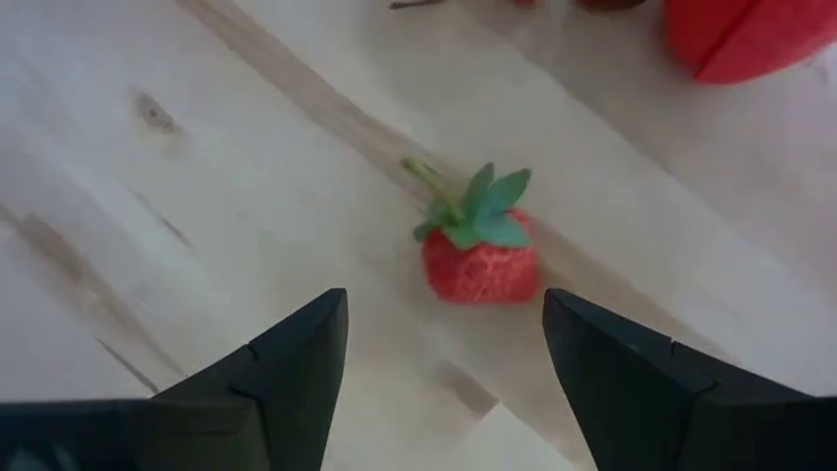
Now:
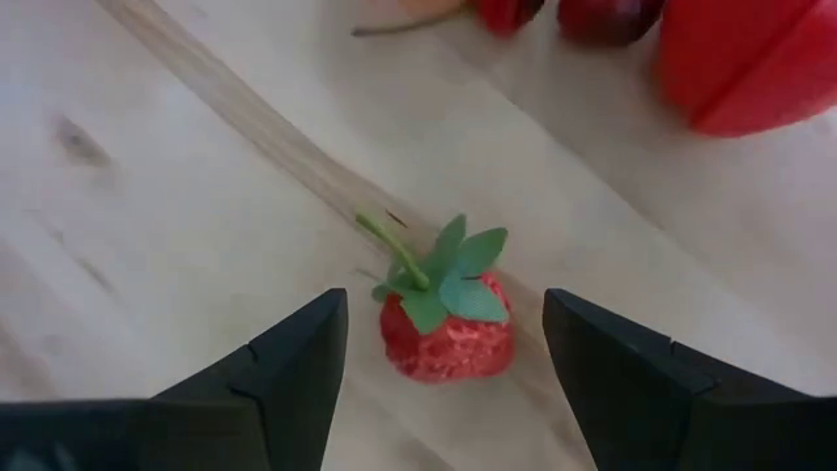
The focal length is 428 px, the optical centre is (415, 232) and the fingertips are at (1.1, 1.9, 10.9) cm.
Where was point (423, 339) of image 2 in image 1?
[460, 262]
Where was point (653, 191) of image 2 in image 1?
[660, 137]
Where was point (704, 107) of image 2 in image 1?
[704, 58]
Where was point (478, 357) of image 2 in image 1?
[508, 279]
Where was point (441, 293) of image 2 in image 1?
[474, 225]
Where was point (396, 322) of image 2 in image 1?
[436, 252]
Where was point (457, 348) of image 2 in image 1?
[489, 271]
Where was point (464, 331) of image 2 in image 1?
[496, 256]
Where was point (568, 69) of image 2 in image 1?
[583, 30]
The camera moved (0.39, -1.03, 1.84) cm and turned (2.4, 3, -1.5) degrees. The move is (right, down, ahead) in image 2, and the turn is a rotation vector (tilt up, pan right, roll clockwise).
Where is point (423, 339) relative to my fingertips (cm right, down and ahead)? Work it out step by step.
In image 1: (460, 262)
Lens distortion: small
Corrected for the turn = (460, 262) rotated by (-2.4, -3, 1.5) degrees = (437, 281)
Disparity in y = 281 - 339 = -58 px
Pixels from centre = 281 - 232 = 49 px
Depth = (focal length * move down - pixels from centre * move ahead) / disparity = (428 * (-1.03) - 49 * 1.84) / (-58) = (-440.84 - 90.16) / (-58) = -531 / (-58) = 9.2 cm
Right of the camera = (x - centre x) * depth / focal length = (423 - 415) * 9.2 / 428 = 0.2 cm
Down from the camera = (y - centre y) * depth / focal length = (339 - 232) * 9.2 / 428 = 2.3 cm
Offset = (right, down, depth) - fingertips = (0.2, 2.3, 9.2) - (1.1, 1.9, 10.9) = (-0.9, 0.4, -1.7) cm
Between the fingers? yes
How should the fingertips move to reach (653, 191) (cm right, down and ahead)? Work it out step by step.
In image 1: (660, 137)
Lens distortion: small
Corrected for the turn = (660, 137) rotated by (-2.4, -3, 1.5) degrees = (631, 164)
Disparity in y = 164 - 191 = -27 px
Pixels from centre = 164 - 232 = -68 px
Depth = (focal length * move down - pixels from centre * move ahead) / disparity = (428 * (-1.03) - (-68) * 1.84) / (-27) = (-440.84 - (-125.12)) / (-27) = -315.72 / (-27) = 11.7 cm
Right of the camera = (x - centre x) * depth / focal length = (653 - 415) * 11.7 / 428 = 6.5 cm
Down from the camera = (y - centre y) * depth / focal length = (191 - 232) * 11.7 / 428 = -1.1 cm
Offset = (right, down, depth) - fingertips = (6.5, -1.1, 11.7) - (1.1, 1.9, 10.9) = (5.4, -3.0, 0.8) cm
Between the fingers? no
